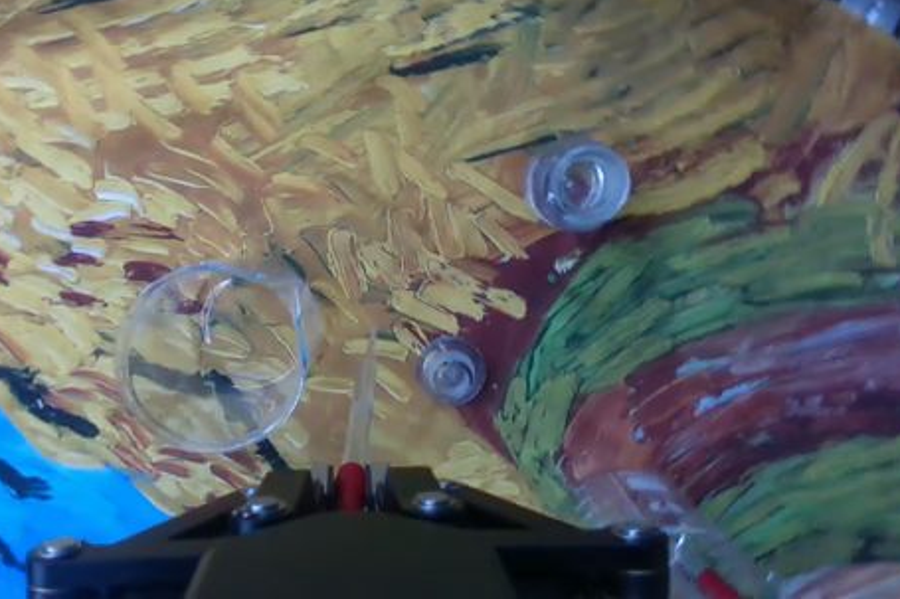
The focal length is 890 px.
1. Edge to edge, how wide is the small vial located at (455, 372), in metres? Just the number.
0.038
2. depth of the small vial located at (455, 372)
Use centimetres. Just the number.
48.5
